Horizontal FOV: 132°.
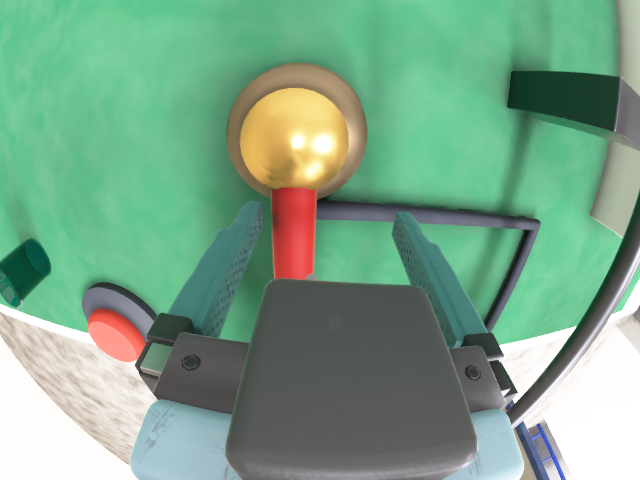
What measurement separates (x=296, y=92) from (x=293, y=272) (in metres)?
0.108

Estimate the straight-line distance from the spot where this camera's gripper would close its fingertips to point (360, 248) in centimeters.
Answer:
11.7

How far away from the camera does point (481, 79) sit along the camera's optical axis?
0.650ft

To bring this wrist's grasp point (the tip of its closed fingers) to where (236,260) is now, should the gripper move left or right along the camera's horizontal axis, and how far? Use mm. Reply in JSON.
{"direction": "left", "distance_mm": 41}

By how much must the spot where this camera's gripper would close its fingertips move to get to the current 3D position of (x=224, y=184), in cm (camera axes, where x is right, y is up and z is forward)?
(-9.2, 3.7, 7.1)

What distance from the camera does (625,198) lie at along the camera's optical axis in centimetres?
20.1

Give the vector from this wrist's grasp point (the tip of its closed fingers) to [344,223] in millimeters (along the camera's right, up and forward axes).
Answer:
(18, 3, 95)

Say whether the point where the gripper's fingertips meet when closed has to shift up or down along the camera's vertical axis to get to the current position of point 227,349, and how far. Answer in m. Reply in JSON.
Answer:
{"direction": "down", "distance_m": 0.039}

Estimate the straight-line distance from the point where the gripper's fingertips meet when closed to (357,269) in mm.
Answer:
133

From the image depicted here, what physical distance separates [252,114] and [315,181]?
0.050 metres

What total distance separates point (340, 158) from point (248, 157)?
5.0 centimetres

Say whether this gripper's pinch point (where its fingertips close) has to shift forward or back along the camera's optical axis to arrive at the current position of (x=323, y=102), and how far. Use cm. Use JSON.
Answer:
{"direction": "back", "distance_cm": 3.7}

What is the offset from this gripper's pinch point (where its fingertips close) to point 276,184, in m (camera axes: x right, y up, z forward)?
(-0.029, 0.017, -0.019)

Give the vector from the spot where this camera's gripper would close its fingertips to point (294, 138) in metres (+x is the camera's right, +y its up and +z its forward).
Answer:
(-0.018, 0.038, -0.036)

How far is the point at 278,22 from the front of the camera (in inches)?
6.87

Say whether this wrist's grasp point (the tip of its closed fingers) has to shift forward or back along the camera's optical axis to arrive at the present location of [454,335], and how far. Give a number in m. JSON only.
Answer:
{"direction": "back", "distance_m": 0.088}

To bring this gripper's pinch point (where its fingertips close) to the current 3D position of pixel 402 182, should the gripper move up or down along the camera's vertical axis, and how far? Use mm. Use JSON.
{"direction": "up", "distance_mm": 40}

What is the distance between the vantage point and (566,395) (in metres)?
2.688

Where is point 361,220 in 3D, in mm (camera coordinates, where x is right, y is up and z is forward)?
(37, 18, 247)

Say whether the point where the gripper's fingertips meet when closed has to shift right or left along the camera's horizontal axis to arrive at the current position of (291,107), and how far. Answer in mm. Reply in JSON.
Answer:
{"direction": "left", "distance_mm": 20}
